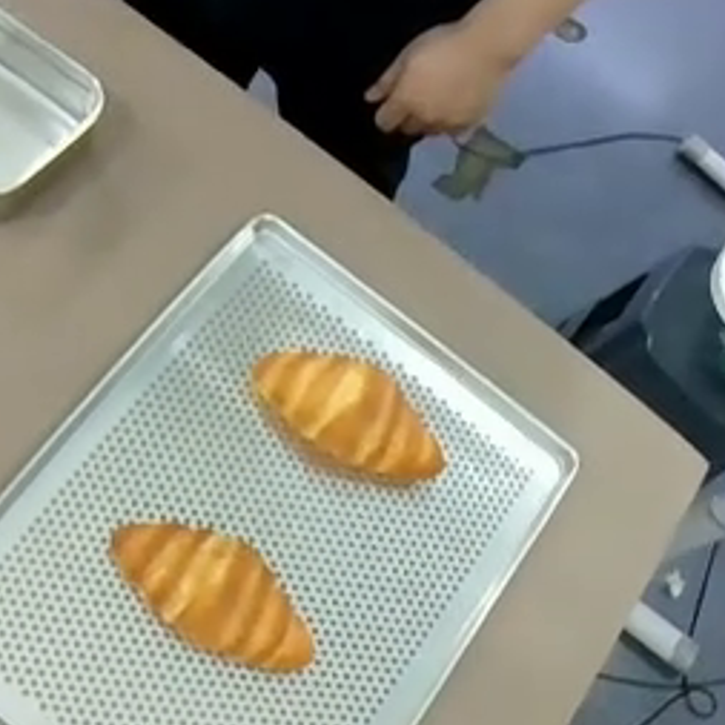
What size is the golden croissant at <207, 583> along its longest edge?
Somewhere around 12.8 centimeters.
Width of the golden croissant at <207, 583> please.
Close to 7.0 centimeters.
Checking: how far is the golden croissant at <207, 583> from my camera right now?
The camera is 62.5 centimeters from the golden croissant at <207, 583>.
